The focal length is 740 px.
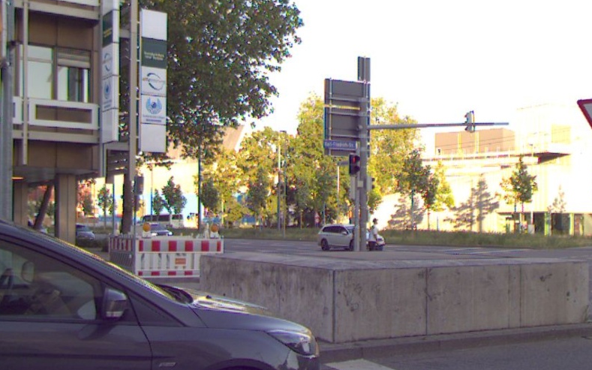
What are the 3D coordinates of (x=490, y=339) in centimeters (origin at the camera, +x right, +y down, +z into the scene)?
(218, 166, 819)

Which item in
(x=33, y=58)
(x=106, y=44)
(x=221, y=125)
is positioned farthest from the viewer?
(x=221, y=125)

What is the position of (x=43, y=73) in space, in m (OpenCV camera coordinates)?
(-10.56, -4.49, 31.22)

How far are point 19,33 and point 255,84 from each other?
1742 cm

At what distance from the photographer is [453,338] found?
26.1 feet

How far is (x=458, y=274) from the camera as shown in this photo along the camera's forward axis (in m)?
8.42

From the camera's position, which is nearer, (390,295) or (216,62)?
(390,295)

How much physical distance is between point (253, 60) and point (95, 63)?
35.7 feet

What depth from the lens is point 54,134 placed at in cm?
2430

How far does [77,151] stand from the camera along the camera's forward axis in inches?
1013

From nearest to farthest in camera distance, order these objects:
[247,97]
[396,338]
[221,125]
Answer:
[396,338]
[247,97]
[221,125]

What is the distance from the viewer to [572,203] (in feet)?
257

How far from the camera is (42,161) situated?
25.2 m

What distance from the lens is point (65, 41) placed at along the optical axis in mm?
25690

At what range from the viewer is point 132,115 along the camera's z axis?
2760 cm

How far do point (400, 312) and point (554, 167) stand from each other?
242ft

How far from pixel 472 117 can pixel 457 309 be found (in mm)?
24240

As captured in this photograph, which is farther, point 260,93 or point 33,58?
point 260,93

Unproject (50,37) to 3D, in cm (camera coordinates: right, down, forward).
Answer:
(-833, -481, 2540)

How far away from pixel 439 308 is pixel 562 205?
7410 cm

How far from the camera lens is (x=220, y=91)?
33915mm

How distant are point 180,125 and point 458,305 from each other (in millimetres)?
39674

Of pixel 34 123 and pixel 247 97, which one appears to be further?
pixel 247 97
